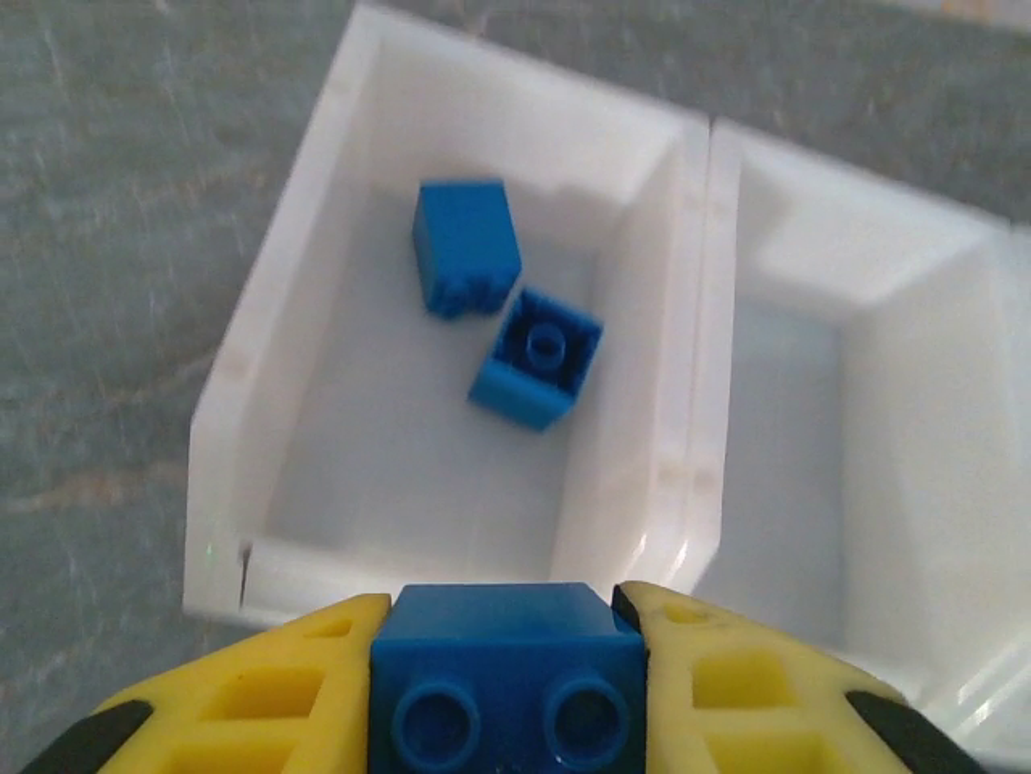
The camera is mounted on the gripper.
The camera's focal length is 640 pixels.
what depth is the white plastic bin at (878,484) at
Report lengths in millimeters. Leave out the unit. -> 248
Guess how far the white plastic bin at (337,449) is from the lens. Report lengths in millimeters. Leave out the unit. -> 223
